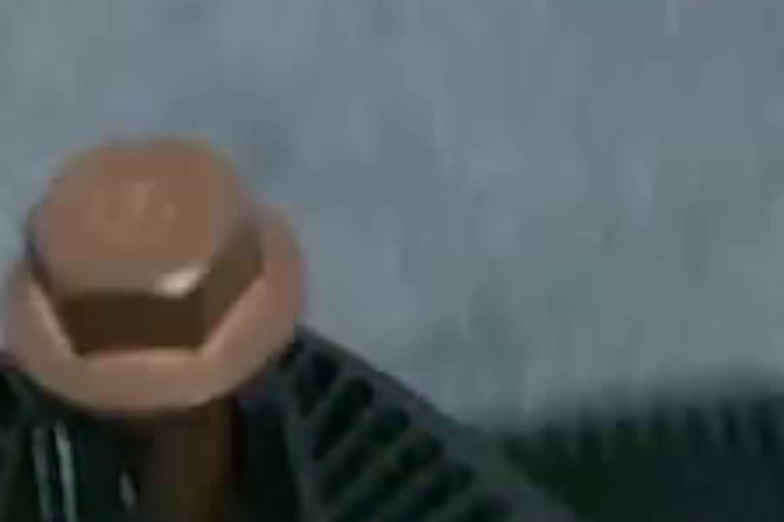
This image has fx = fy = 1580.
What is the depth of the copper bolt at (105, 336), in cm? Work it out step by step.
Actual size ≈ 1.7 cm
Edge pixels: (6, 305), (246, 381)
Size in pixels = √((246 - 6)² + (381 - 305)²) = 252 px
Distance = focal length · actual size / size in pixels = 1580 · 1.7 / 252 = 10.7 cm
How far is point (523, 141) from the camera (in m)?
0.480
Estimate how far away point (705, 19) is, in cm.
58.9
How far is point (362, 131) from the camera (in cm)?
45.1
